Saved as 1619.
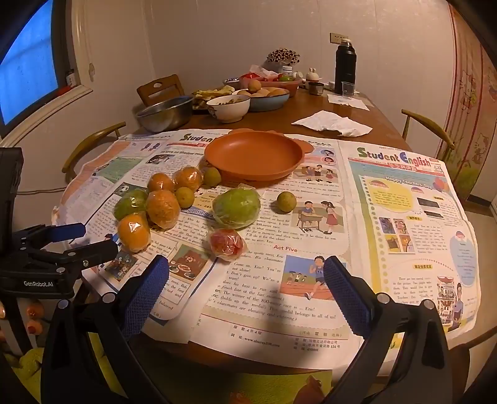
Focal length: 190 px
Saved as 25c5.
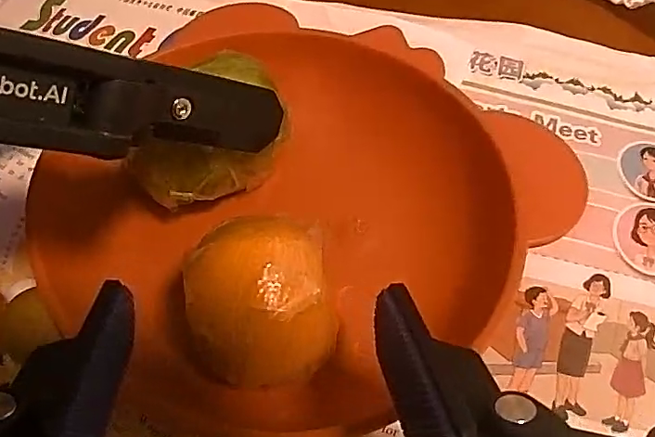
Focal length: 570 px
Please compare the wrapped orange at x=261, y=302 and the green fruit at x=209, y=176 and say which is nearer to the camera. The wrapped orange
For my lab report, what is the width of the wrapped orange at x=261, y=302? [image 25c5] Approximately 34 mm
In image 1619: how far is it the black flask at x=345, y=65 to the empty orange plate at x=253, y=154 Approximately 763 mm
